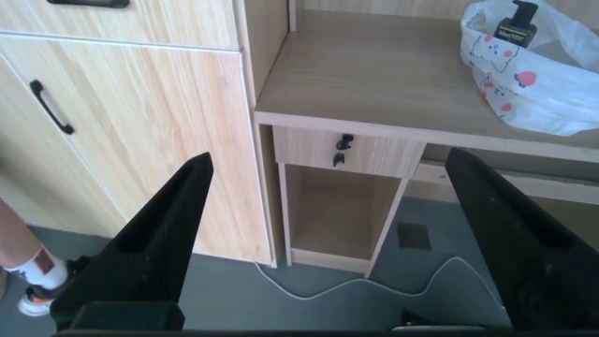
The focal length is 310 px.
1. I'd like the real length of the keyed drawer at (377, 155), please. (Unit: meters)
0.286 meters end to end.
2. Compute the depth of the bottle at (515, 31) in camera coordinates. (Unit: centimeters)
It's about 56.8 centimeters away.
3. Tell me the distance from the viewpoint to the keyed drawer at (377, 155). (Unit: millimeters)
The keyed drawer at (377, 155) sits about 600 millimeters away.
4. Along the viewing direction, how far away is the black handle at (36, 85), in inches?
Approximately 22.1 inches.
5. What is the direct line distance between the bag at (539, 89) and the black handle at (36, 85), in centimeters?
I get 87.1 centimeters.
